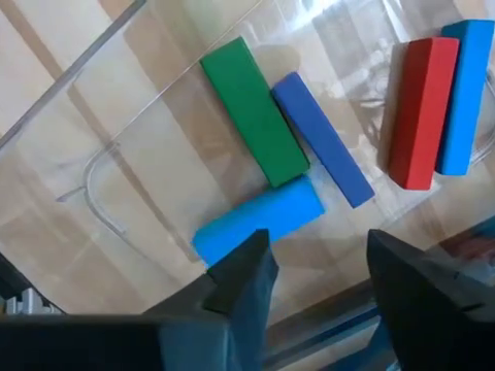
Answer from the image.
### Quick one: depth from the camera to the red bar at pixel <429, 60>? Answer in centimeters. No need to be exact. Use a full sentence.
The red bar at pixel <429, 60> appears at a camera distance of 16 cm.

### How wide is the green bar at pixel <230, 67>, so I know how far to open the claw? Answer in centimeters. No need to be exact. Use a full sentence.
The span of the green bar at pixel <230, 67> from edge to edge is 2 cm.

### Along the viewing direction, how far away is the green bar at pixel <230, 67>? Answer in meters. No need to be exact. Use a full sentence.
The green bar at pixel <230, 67> appears at a camera distance of 0.16 m.

